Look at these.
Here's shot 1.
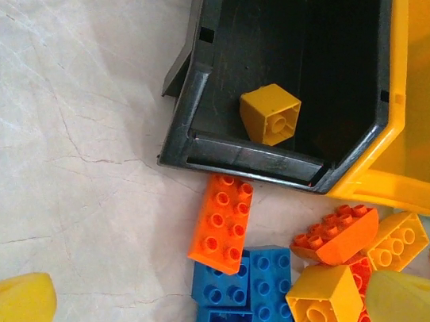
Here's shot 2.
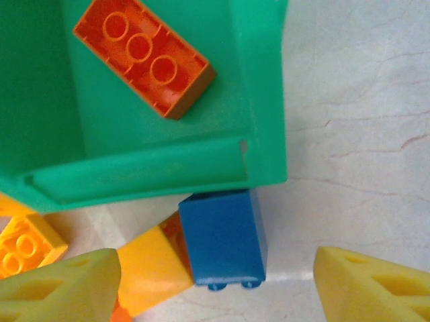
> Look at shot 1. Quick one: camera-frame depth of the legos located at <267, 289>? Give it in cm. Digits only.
20.2
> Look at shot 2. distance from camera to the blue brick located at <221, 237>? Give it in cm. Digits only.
11.1
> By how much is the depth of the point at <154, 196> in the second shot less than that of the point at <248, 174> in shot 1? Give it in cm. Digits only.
8.3
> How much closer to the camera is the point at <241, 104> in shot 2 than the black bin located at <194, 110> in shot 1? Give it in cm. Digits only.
2.6
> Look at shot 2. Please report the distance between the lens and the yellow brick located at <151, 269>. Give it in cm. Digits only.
12.1
